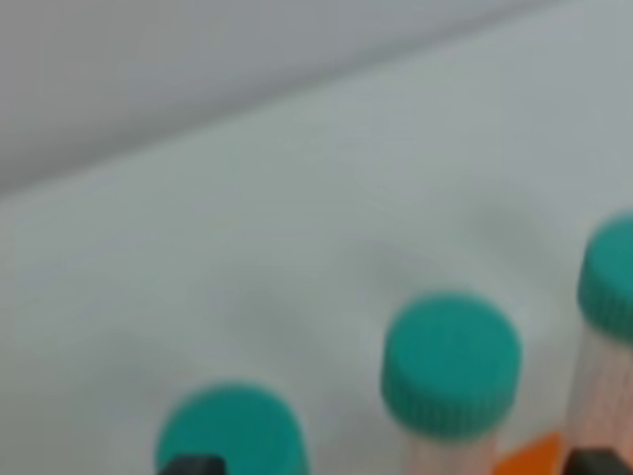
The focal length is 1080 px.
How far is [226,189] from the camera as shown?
0.346 meters

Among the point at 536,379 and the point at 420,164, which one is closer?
the point at 536,379

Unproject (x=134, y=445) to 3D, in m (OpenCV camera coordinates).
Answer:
(-0.048, 0.055, 0.284)

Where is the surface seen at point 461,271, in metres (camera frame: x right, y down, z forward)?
(0.043, 0.010, 0.320)

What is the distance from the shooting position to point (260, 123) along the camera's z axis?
0.367 meters

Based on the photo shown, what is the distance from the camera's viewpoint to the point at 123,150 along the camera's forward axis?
1.191 feet

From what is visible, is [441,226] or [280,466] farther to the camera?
[441,226]

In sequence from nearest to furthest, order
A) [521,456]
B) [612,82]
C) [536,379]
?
1. [521,456]
2. [536,379]
3. [612,82]

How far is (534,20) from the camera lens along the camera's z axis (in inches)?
15.79

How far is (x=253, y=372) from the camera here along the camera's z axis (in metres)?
0.298

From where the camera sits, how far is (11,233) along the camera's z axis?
13.26 inches

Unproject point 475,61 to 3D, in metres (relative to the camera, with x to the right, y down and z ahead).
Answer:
(0.057, -0.063, 0.385)

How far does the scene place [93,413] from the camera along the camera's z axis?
0.292m

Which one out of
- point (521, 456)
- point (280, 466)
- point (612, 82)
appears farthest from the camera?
point (612, 82)

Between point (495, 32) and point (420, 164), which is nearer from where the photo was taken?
point (420, 164)

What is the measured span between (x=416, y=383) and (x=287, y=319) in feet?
0.521

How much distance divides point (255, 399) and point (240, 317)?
0.515 ft

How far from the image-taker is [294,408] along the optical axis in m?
0.290

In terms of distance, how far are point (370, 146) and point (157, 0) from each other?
0.082m

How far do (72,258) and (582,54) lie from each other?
0.631 feet

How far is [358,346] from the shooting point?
0.993 ft

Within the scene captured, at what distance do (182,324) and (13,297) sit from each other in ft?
0.167

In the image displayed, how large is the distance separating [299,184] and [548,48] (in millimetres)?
111
